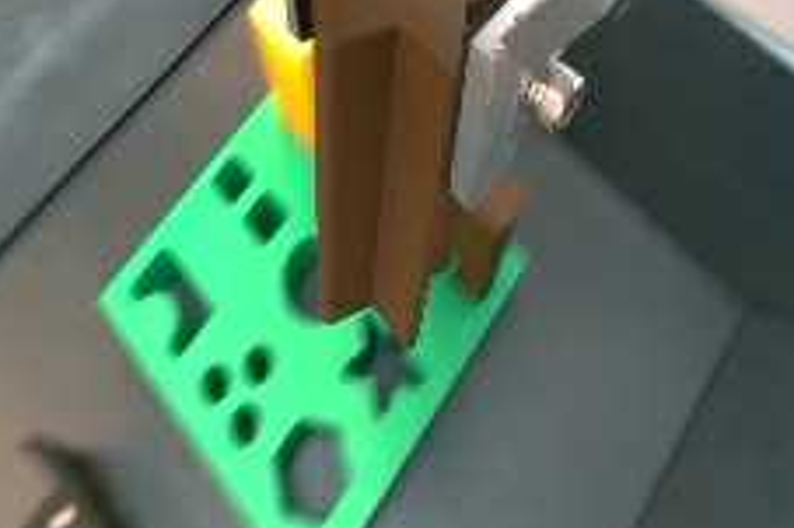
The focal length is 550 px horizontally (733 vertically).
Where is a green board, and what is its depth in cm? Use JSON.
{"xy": [232, 330], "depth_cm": 39.8}
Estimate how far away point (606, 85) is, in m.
0.427
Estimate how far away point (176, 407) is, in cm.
38.2
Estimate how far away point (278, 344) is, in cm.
39.3
